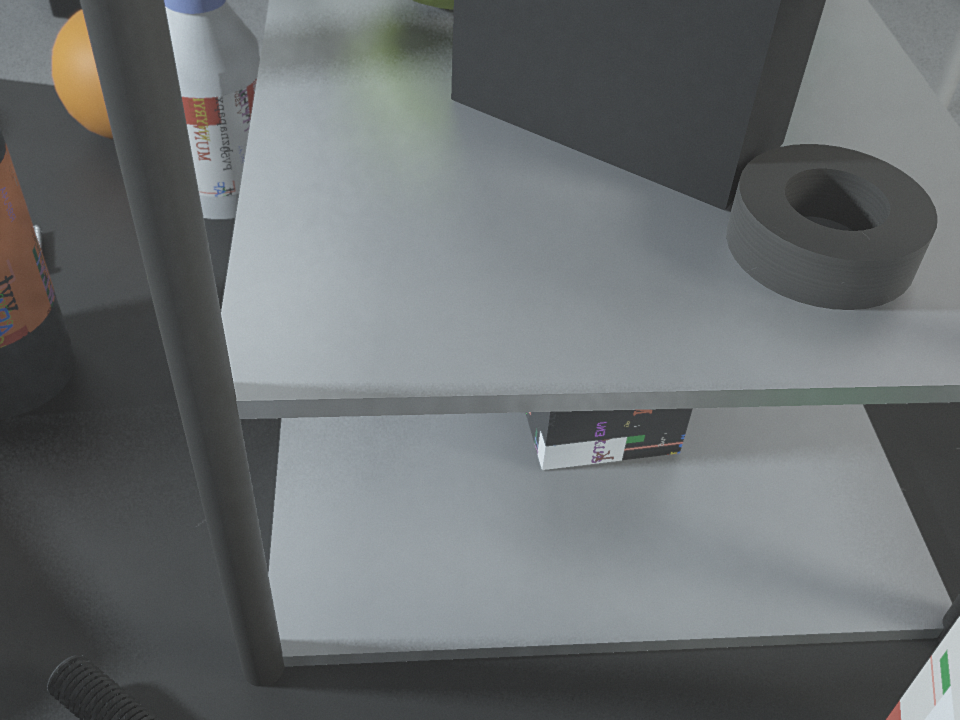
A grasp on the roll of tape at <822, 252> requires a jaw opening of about 5.7 cm.
